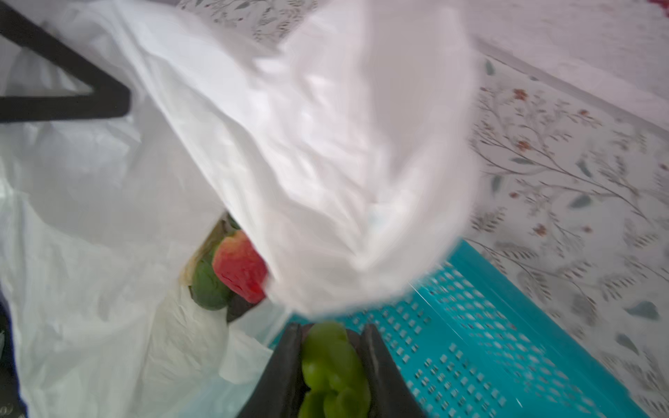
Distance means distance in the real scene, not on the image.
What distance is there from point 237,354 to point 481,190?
0.319 m

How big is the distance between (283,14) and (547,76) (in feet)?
1.443

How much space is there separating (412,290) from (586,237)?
21.3 centimetres

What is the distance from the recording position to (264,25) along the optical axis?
0.427 metres

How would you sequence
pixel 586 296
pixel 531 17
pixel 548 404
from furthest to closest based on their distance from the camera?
1. pixel 531 17
2. pixel 586 296
3. pixel 548 404

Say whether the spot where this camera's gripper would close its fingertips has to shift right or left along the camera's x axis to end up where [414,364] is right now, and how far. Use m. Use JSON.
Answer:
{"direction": "right", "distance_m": 0.094}

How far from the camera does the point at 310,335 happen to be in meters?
0.086

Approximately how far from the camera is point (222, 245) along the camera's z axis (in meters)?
0.221

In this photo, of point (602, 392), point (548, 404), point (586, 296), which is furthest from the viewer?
point (586, 296)

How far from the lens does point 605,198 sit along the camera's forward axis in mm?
285

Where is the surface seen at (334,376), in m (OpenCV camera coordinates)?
(0.001, 0.053, 0.076)

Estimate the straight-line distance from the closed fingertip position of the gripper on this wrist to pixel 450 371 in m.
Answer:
0.242

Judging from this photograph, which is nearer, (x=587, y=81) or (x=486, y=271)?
(x=486, y=271)

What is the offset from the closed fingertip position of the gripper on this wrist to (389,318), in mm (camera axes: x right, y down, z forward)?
(69, 77, 183)

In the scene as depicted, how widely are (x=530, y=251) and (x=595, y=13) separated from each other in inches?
11.26

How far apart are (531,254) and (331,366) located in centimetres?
31.2

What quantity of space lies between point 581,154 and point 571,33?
155mm

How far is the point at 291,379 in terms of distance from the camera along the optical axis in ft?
0.218

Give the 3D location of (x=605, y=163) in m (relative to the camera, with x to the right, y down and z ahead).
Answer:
(0.345, -0.046, 0.295)

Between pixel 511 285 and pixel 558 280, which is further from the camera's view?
pixel 558 280

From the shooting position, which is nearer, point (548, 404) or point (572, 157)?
point (548, 404)

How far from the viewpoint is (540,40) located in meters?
0.340

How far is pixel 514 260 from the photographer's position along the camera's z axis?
27.9 cm

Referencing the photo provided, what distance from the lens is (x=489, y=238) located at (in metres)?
0.288

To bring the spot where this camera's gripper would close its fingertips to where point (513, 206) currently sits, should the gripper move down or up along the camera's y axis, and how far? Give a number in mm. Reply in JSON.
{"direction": "up", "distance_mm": 46}

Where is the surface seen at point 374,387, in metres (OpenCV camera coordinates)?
(0.012, 0.048, 0.064)

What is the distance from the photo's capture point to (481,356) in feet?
0.840
